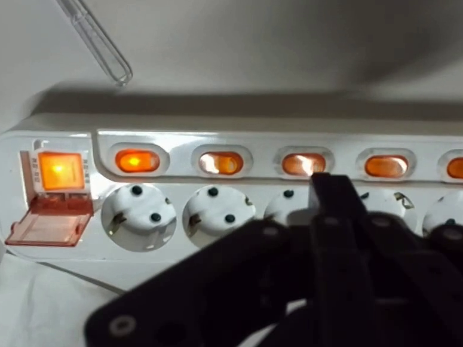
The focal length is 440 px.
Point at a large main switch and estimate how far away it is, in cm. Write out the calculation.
Position in the image: (61, 171)
Endpoints: (39, 172), (84, 169)
Span in pixels = √((84 - 39)² + (172 - 169)²) = 45 px
Real span ≈ 2.3 cm
Depth = focal length × real span / span in pixels = 440 × 2.3 / 45 = 22.5 cm
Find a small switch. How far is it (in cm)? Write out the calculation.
Position in the image: (138, 160)
Endpoints: (115, 161), (160, 161)
Span in pixels = 160 - 115 = 45 px
Real span ≈ 2.2 cm
Depth = focal length × real span / span in pixels = 440 × 2.2 / 45 = 21.5 cm
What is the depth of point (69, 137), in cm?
21.2
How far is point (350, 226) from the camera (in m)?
0.127
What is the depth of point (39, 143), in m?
0.213
